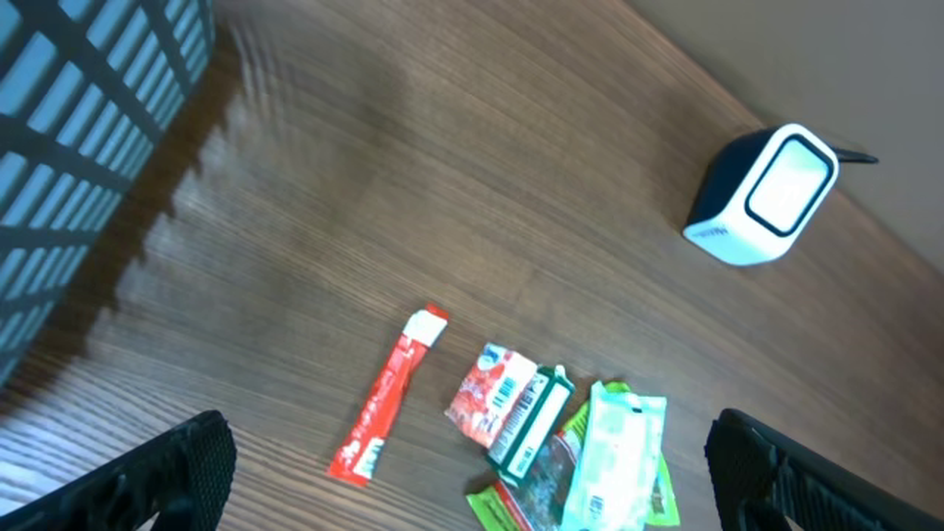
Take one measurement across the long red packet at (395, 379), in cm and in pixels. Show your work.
Real span ≈ 15.2 cm
Opposite edges: (346, 479), (433, 305)
Span in the image = √((433 - 346)² + (479 - 305)²) = 195 px
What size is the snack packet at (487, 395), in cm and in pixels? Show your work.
Real span ≈ 7.3 cm
Opposite edges: (465, 433), (514, 351)
Span in the image = √((514 - 465)² + (433 - 351)²) = 96 px
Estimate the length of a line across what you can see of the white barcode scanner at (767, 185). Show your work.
Real span ≈ 10.5 cm
Opposite edges: (728, 144), (805, 223)
Span in the image = √((805 - 728)² + (223 - 144)²) = 110 px
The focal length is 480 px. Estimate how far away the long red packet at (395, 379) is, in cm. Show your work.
Depth = focal length · real span / span in the image = 480 · 15.2 / 195 = 37.4 cm
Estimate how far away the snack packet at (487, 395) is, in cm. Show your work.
Depth = focal length · real span / span in the image = 480 · 7.3 / 96 = 36.5 cm
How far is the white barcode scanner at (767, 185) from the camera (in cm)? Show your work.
Depth = focal length · real span / span in the image = 480 · 10.5 / 110 = 45.8 cm
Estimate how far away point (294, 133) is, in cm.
36.7
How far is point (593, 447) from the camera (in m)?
0.42
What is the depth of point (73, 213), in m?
0.23
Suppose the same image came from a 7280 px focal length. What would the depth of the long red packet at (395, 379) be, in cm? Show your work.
Depth = focal length · real span / span in the image = 7280 · 15.2 / 195 = 567.5 cm
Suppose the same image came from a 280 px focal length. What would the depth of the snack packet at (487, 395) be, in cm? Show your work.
Depth = focal length · real span / span in the image = 280 · 7.3 / 96 = 21.3 cm
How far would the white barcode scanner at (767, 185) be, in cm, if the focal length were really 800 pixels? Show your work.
Depth = focal length · real span / span in the image = 800 · 10.5 / 110 = 76.4 cm
